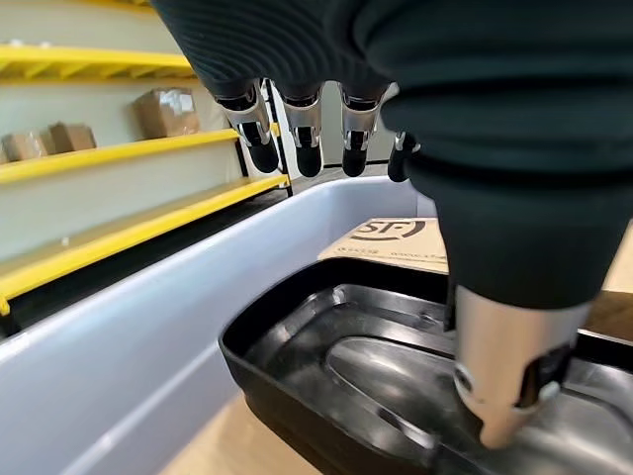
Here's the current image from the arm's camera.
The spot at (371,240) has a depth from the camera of 33cm.
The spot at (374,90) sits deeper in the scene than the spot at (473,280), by 6cm.
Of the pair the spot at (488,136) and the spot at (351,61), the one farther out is the spot at (351,61).
